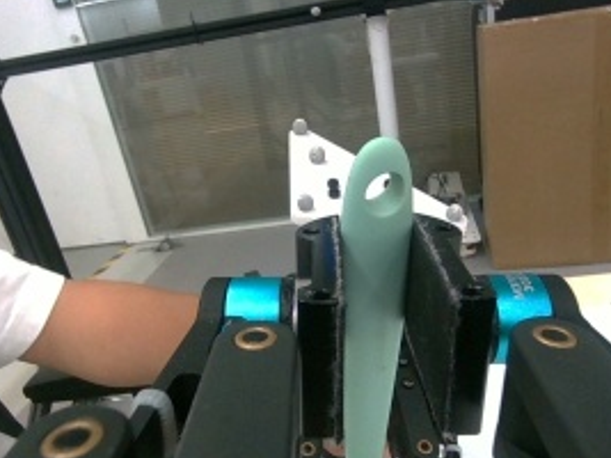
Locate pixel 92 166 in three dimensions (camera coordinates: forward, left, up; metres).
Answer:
(2.714, 1.141, 0.337)

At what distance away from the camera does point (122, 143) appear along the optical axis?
2.649 meters

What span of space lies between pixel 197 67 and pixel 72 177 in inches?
37.55

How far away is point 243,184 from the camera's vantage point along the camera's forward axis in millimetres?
2636

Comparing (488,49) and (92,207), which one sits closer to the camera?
(488,49)

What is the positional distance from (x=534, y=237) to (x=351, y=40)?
123.9cm

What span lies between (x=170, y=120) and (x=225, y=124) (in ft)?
0.941

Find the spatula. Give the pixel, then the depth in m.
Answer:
(376, 298), 0.109 m

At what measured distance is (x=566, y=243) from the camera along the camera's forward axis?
5.479 feet

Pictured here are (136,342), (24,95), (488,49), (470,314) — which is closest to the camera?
(470,314)

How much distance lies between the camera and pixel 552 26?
145.3 cm

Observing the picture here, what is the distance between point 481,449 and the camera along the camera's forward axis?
35.4cm

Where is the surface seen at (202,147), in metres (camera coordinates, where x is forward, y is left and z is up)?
(2.596, 0.529, 0.418)

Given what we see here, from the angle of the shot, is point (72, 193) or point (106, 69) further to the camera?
point (72, 193)

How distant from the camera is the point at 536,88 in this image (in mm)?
1516

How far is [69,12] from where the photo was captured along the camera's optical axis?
93.80 inches

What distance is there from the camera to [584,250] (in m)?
1.669

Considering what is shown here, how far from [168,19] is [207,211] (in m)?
0.965
